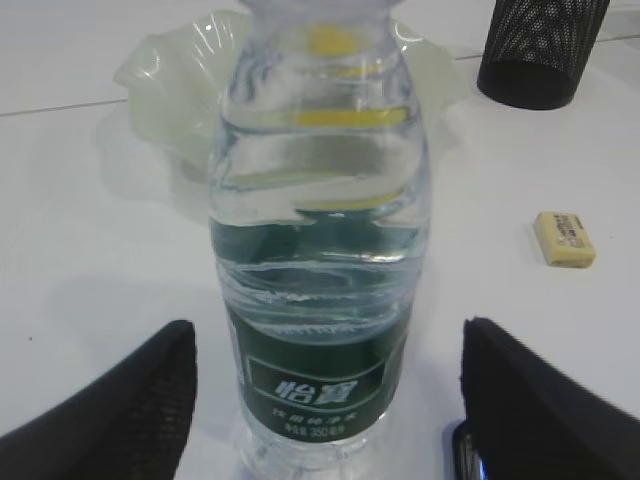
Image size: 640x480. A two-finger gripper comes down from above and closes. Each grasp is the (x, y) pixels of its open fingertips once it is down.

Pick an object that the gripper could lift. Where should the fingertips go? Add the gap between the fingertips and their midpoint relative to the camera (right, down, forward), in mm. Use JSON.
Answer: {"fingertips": [[520, 242], [601, 246]], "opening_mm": 44, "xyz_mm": [132, 11, 273]}

